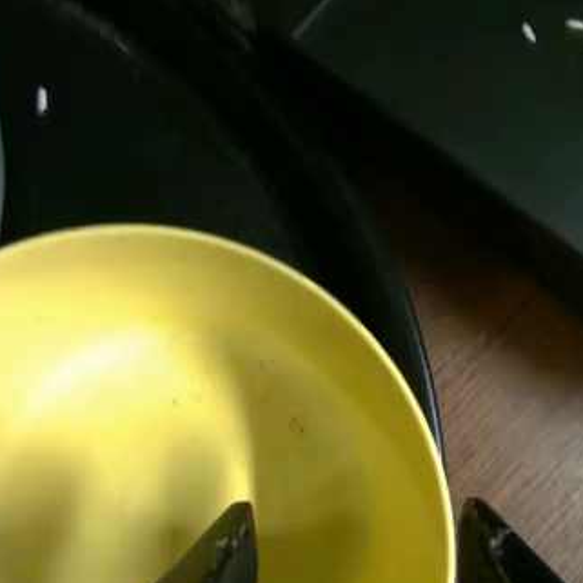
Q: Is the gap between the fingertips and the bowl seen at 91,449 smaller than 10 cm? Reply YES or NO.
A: YES.
